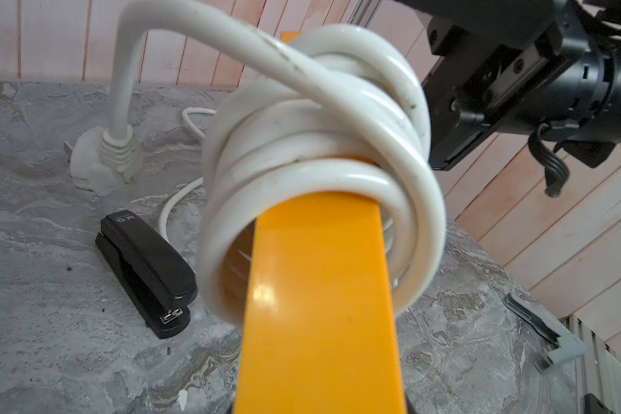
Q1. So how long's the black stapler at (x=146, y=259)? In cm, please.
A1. 10.5 cm

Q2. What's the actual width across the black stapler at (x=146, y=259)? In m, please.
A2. 0.050 m

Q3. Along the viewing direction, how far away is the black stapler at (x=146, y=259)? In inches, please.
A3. 10.2 in

